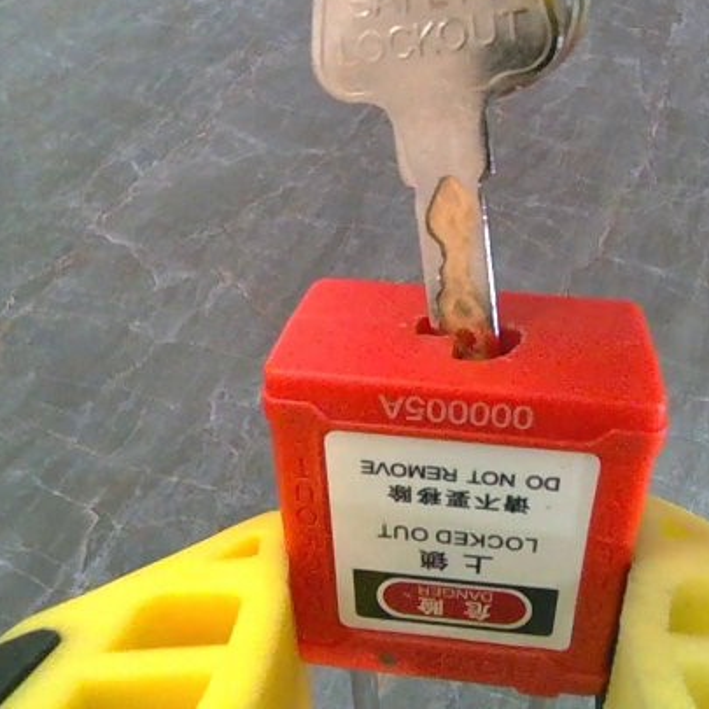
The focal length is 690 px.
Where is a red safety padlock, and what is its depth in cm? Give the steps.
Pixel: (464, 498)
Opposite edges: (280, 475), (643, 503)
Size in pixels = √((643 - 280)² + (503 - 475)²) = 364 px
Real size ≈ 3.6 cm
Distance from the camera = focal length · real size / size in pixels = 690 · 3.6 / 364 = 6.8 cm
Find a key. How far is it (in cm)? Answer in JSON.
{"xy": [424, 34], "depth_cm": 6.3}
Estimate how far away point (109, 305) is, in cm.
24.3
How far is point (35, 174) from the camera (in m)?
0.280
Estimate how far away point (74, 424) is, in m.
0.216
